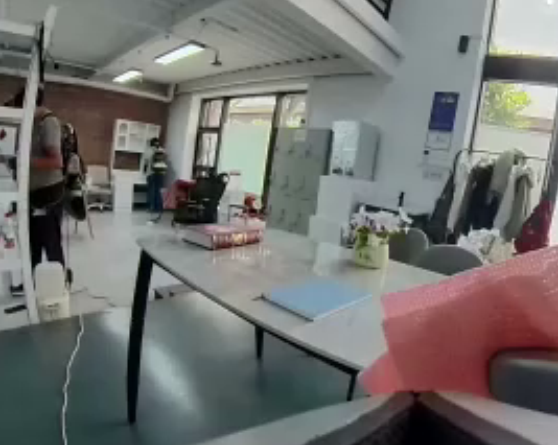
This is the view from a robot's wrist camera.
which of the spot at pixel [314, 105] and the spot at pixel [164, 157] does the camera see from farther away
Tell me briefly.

The spot at pixel [164, 157] sits farther back.

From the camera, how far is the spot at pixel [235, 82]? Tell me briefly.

Estimated at 557cm.

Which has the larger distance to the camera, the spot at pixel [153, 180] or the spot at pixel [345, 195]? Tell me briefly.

The spot at pixel [153, 180] is farther.

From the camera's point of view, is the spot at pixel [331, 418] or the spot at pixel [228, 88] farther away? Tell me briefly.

The spot at pixel [228, 88] lies farther out.

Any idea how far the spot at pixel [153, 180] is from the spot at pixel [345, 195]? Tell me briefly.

Around 428cm, point to point.

